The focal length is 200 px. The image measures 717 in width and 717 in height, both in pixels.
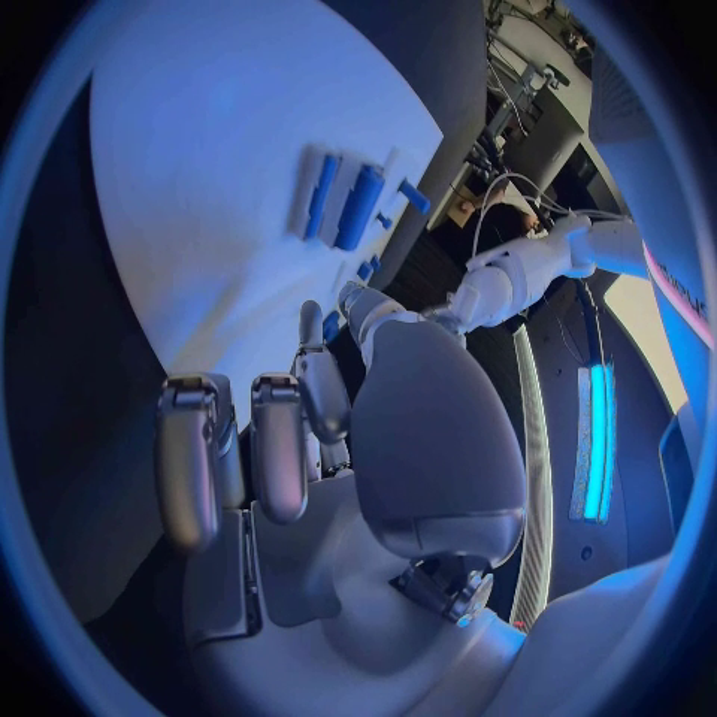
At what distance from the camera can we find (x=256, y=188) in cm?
8.7

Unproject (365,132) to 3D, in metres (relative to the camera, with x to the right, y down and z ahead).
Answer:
(0.009, -0.140, 0.118)

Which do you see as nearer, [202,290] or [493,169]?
[202,290]

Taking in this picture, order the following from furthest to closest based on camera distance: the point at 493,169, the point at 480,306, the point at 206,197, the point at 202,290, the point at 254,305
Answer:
the point at 493,169 → the point at 480,306 → the point at 254,305 → the point at 202,290 → the point at 206,197

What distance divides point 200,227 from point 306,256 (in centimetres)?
10.8

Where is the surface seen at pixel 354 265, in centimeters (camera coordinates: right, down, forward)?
(0.2, -10.9, 28.3)

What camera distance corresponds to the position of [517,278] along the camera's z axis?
28.1 cm

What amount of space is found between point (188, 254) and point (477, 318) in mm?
363

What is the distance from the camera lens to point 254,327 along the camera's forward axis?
0.558ft

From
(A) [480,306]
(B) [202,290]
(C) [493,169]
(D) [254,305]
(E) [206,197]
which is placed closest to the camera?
(E) [206,197]

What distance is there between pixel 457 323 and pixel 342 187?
0.266m

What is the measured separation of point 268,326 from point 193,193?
0.133 meters

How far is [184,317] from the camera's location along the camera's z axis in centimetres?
9.4

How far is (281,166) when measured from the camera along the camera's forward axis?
0.296 ft

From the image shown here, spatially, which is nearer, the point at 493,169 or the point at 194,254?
the point at 194,254

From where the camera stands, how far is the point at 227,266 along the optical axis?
105 millimetres

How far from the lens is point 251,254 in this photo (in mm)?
116

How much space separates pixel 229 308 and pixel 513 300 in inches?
16.26

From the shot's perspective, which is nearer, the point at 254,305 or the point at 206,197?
the point at 206,197

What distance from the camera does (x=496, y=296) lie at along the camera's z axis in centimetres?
27.8

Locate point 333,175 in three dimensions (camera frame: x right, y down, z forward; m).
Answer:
(-0.013, -0.095, 0.110)

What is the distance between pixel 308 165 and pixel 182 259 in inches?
3.35

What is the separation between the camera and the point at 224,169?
0.066m
